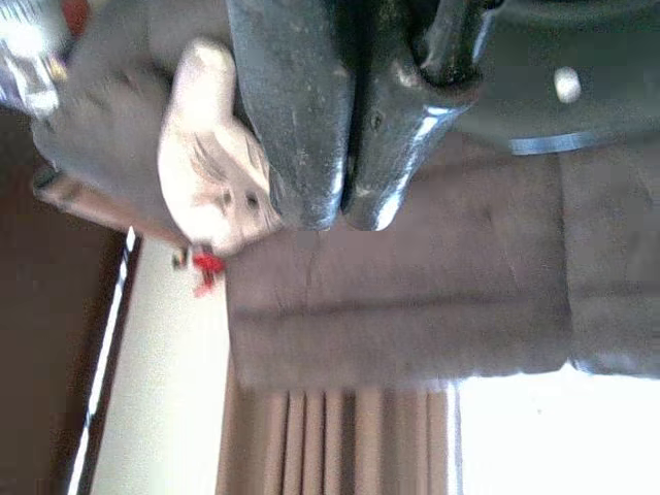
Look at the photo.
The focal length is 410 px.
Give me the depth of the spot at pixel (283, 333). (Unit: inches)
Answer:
About 38.8in from the camera.
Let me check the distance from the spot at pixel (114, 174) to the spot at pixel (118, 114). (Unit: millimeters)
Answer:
I'd say 166mm.
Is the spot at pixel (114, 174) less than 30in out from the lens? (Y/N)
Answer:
N
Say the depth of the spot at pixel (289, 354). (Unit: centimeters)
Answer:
97.7cm.
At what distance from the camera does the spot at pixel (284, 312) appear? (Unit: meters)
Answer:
That's 0.986m.
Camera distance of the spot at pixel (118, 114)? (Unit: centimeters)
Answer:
Somewhere near 92.0cm.
